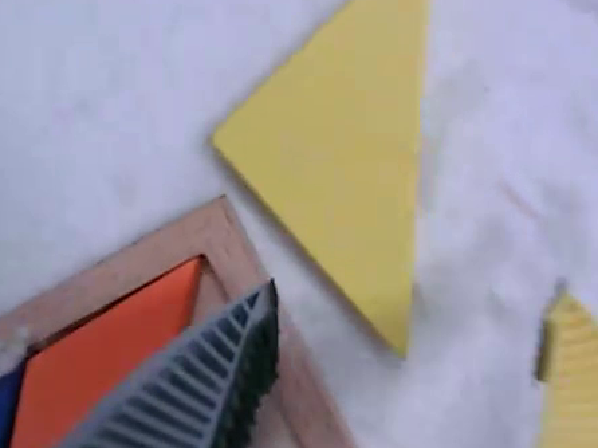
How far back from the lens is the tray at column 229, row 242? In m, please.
Around 0.150 m.
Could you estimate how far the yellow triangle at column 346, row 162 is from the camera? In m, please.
Around 0.144 m.
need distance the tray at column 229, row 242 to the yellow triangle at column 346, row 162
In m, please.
Around 0.035 m.
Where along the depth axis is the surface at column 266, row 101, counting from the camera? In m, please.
Around 0.144 m.
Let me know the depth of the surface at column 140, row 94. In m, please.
Around 0.149 m.
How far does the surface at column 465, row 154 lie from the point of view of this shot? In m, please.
Around 0.144 m.
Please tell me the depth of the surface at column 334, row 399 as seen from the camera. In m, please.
Around 0.153 m.
